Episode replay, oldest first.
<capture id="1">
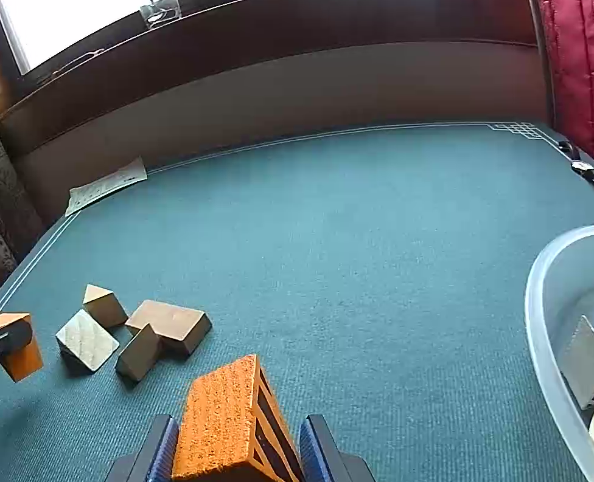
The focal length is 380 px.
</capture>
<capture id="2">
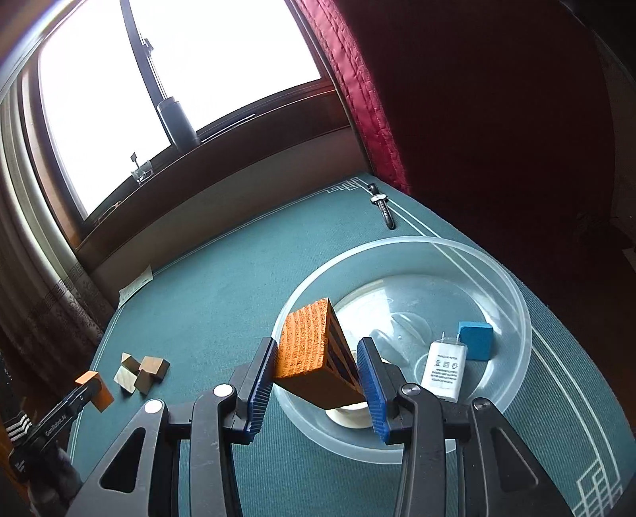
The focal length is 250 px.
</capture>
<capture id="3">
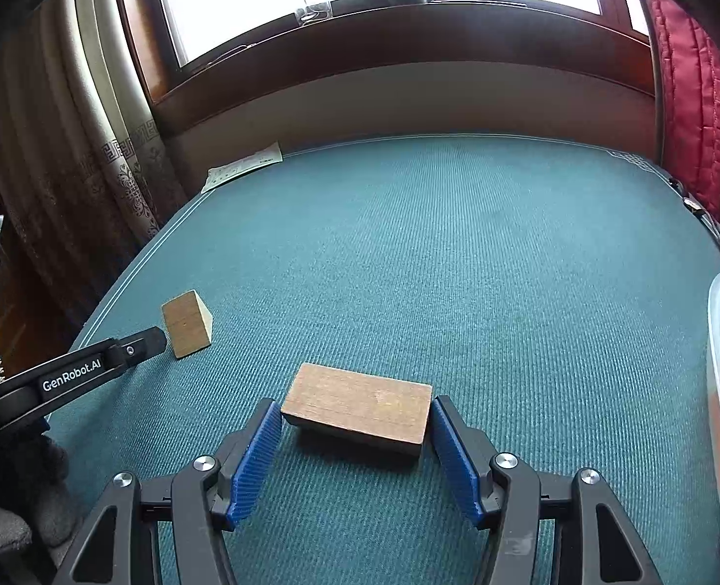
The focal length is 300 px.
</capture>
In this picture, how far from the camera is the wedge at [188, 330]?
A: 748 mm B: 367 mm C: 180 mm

C

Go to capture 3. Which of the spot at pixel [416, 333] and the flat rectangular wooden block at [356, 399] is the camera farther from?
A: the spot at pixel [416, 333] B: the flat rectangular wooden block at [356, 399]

A

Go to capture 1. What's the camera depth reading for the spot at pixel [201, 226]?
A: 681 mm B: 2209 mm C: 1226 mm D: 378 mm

D

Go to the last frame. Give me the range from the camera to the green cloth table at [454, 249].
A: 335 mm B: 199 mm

B

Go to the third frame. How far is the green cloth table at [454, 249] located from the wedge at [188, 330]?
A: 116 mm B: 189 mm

B

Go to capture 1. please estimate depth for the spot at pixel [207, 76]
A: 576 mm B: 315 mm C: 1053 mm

A

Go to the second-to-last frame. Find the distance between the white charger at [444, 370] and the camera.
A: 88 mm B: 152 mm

B

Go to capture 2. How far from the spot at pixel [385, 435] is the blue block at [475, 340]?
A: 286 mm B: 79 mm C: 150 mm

C

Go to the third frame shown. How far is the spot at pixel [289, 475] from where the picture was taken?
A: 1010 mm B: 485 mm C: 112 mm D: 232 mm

C

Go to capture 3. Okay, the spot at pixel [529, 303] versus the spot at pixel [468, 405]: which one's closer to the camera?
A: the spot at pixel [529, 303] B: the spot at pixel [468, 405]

B

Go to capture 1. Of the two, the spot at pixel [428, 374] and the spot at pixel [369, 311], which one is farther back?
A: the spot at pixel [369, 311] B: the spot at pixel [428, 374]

A

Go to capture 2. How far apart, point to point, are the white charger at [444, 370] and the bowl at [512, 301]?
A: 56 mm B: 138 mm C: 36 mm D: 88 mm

D

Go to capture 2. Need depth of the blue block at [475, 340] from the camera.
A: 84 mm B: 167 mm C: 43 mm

B

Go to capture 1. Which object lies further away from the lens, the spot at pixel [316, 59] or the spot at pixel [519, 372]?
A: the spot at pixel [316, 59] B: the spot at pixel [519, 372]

A

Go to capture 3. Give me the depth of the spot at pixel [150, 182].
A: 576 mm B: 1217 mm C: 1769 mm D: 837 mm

A

